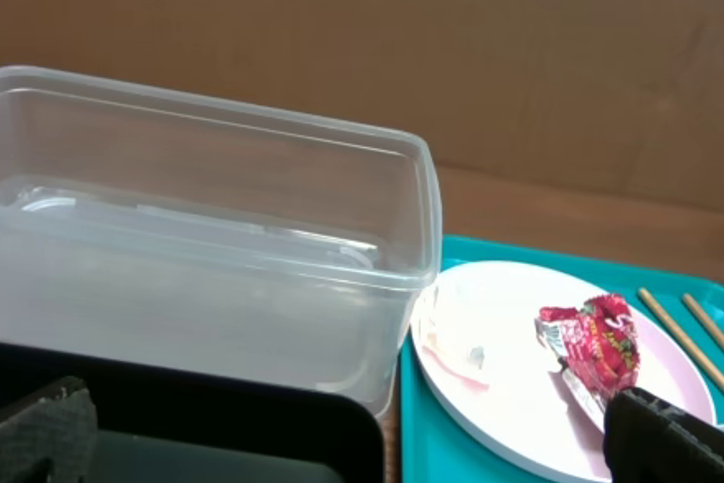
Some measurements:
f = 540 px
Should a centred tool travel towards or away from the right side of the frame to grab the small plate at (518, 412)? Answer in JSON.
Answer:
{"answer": "towards"}
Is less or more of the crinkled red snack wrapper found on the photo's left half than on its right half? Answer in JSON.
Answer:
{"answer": "less"}
